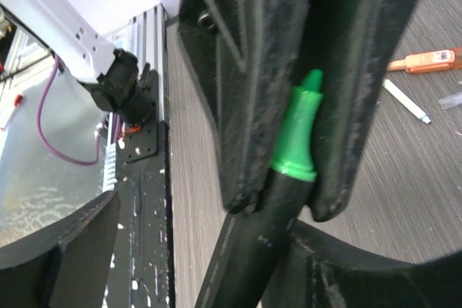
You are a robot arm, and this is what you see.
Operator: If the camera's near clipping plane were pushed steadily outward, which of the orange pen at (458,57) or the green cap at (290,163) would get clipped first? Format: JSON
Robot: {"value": "the green cap"}
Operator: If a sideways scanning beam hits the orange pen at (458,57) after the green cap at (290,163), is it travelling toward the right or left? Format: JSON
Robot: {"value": "right"}
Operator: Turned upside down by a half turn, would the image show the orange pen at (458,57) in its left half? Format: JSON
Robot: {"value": "yes"}
